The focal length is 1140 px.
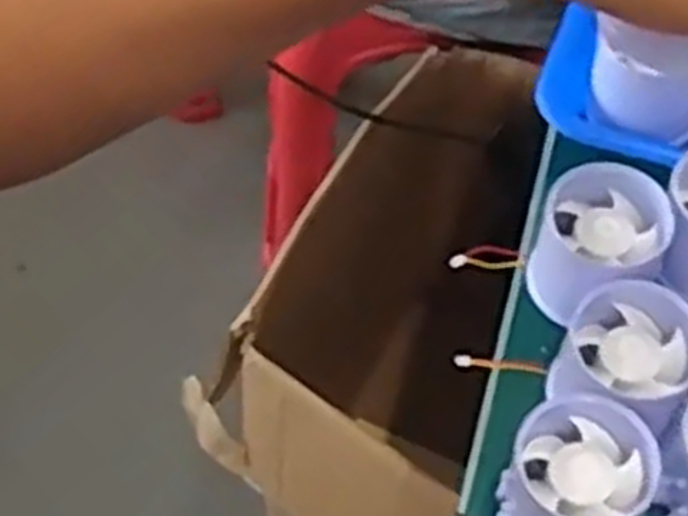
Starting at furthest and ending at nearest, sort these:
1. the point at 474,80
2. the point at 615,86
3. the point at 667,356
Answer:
1. the point at 474,80
2. the point at 615,86
3. the point at 667,356

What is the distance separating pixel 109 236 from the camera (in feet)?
4.845

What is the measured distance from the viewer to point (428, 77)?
1018mm

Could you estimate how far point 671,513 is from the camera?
438mm

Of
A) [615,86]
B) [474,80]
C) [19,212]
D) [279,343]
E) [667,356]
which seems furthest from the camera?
[19,212]

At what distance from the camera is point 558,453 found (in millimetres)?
420

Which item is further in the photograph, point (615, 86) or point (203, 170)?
point (203, 170)

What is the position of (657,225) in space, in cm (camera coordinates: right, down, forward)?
(13.1, -1.4, 47.3)

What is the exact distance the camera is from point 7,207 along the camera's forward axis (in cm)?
137.9

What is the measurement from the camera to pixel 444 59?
102.4 centimetres

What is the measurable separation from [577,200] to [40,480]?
0.895 metres

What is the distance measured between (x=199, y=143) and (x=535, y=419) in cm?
112.4

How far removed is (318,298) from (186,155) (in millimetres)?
454

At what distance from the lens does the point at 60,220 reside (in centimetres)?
142.8

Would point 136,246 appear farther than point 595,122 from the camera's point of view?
Yes

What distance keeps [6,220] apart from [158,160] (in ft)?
0.671

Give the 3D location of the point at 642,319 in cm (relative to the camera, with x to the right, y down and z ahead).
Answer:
(11.9, 2.5, 45.2)

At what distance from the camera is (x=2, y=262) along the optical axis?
1.403 m

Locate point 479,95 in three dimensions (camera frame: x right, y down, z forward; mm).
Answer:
(122, -146, 1021)

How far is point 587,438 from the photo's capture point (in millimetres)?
425

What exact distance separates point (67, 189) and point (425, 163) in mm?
558

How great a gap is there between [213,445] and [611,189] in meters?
0.603
